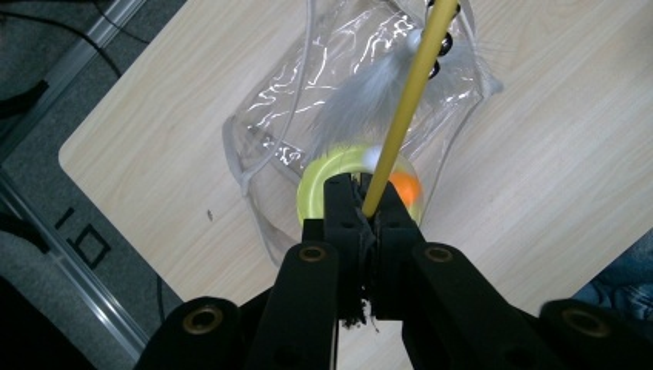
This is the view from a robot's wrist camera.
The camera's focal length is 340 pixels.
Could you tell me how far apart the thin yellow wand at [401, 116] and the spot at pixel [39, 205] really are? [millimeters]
1508 mm

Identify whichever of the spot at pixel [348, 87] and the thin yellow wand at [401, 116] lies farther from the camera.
the spot at pixel [348, 87]

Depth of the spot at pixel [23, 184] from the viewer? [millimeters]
1180 mm

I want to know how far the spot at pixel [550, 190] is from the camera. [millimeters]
393 mm

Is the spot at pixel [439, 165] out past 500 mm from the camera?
no

